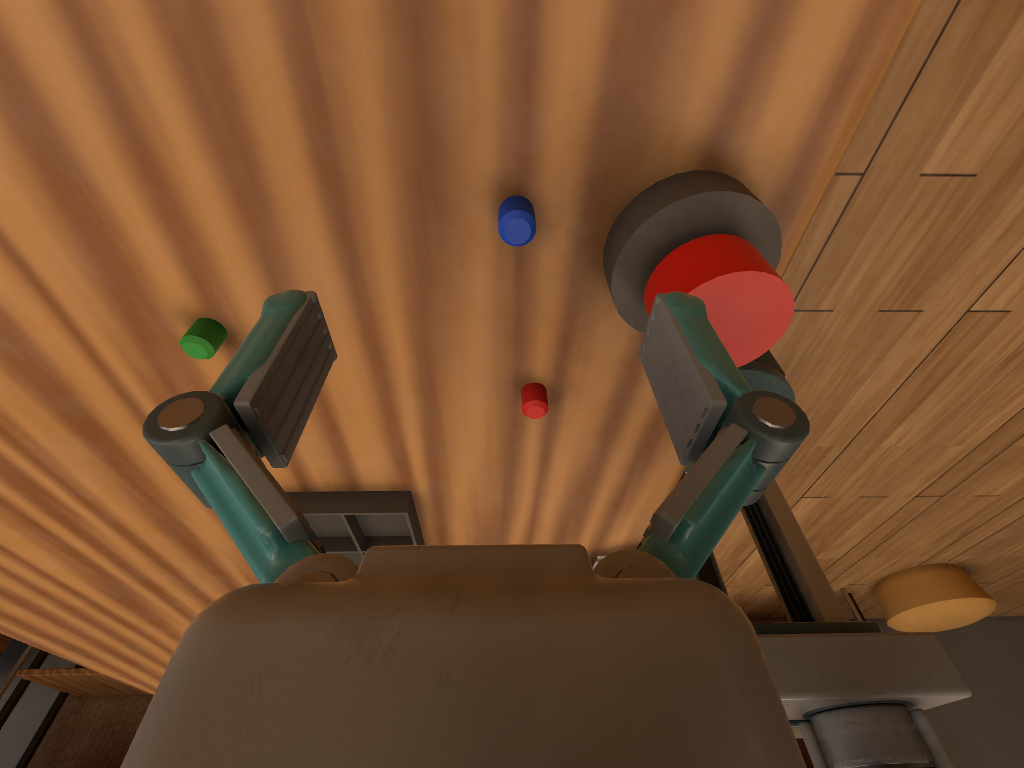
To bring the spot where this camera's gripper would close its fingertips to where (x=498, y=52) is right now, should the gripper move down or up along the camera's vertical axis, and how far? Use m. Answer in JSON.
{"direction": "up", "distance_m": 0.128}

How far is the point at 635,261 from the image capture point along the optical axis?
233 mm

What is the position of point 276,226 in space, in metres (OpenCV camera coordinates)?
(-0.132, -0.088, 0.248)

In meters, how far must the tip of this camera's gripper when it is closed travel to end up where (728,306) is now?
0.125

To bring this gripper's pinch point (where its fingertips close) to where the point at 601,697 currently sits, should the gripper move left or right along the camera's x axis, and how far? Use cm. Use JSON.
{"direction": "right", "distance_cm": 1.6}

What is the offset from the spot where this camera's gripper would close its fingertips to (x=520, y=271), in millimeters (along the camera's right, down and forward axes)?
(12, -51, 136)

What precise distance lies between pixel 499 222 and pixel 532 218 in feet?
0.056

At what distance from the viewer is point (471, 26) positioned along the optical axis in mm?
188

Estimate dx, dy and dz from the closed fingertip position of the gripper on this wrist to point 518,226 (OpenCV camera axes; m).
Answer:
(0.010, -0.063, 0.093)

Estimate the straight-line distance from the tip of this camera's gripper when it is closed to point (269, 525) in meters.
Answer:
0.081

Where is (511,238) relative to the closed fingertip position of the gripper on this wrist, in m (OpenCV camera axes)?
(0.007, -0.058, 0.097)

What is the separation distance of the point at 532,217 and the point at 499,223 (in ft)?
0.057

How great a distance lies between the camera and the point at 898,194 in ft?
3.367

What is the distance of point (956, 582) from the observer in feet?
7.866

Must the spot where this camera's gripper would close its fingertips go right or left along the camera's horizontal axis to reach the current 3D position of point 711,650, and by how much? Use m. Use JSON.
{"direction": "right", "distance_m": 0.029}

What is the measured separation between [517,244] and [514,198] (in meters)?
0.025

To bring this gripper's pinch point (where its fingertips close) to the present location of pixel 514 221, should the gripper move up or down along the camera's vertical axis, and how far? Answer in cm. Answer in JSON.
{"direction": "up", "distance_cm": 6.5}

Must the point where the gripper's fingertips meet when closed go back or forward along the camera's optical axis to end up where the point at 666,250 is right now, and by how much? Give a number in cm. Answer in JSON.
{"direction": "forward", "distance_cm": 9.4}

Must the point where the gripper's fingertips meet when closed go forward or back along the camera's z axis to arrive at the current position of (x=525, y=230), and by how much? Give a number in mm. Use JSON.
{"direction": "forward", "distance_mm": 94}

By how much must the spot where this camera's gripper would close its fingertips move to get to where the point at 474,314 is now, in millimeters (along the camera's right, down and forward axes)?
(-18, -28, 158)
